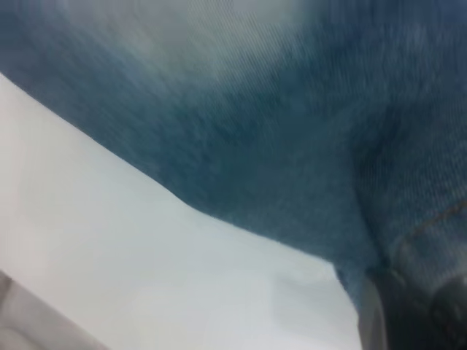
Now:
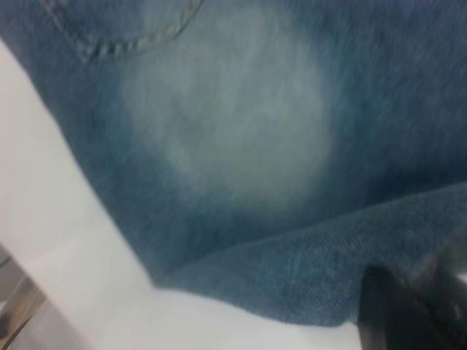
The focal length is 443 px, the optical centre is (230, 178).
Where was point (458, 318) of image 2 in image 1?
on the gripper
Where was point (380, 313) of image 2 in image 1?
on the gripper
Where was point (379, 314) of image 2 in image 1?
on the gripper
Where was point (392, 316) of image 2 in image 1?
on the gripper
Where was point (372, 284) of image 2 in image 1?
on the gripper
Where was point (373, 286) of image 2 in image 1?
on the gripper
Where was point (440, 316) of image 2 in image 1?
on the gripper
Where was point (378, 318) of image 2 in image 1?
on the gripper
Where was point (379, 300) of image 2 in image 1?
on the gripper
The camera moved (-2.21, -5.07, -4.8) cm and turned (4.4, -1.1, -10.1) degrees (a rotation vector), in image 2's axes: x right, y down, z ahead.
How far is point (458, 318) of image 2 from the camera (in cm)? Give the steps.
Same point in image 1: it moves with the camera, so can't triangulate
Depth by eye ≈ 10.6 cm
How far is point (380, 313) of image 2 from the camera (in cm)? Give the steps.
Same point in image 1: it moves with the camera, so can't triangulate
Depth by eye ≈ 10.1 cm
